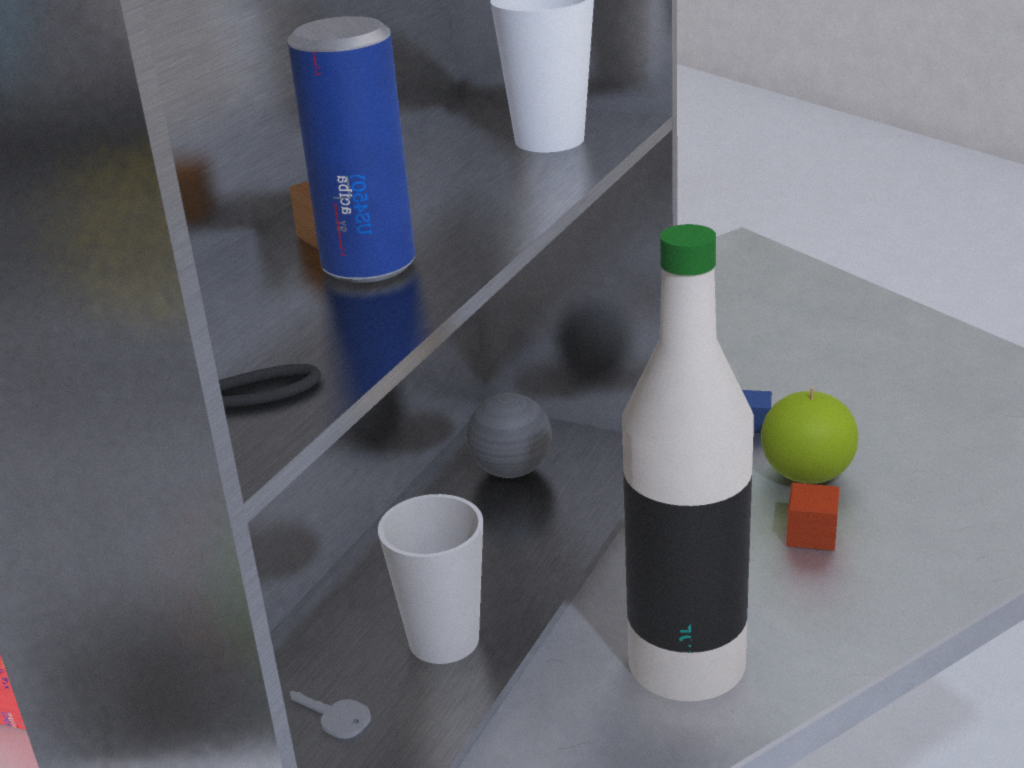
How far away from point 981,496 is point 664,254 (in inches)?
16.71

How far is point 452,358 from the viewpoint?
106.2 cm

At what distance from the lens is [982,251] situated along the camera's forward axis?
3540mm

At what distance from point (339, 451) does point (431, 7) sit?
12.81 inches

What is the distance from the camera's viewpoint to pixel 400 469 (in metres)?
1.015

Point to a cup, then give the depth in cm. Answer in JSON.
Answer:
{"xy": [436, 578], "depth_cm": 80.5}

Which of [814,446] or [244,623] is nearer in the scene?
[244,623]

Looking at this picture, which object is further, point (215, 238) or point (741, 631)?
point (741, 631)

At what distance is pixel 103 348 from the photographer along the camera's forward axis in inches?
20.25

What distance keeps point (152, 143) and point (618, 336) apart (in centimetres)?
62.2

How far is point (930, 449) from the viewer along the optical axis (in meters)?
1.046

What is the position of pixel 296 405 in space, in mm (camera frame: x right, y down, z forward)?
(-100, 10, 605)

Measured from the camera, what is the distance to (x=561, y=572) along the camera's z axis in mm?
924

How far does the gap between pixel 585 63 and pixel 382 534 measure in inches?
13.13

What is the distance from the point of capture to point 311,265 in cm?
74.1

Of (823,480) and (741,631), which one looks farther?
(823,480)

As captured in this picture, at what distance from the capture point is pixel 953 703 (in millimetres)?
2096

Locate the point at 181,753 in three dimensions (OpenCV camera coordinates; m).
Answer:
(-0.161, 0.179, 0.634)
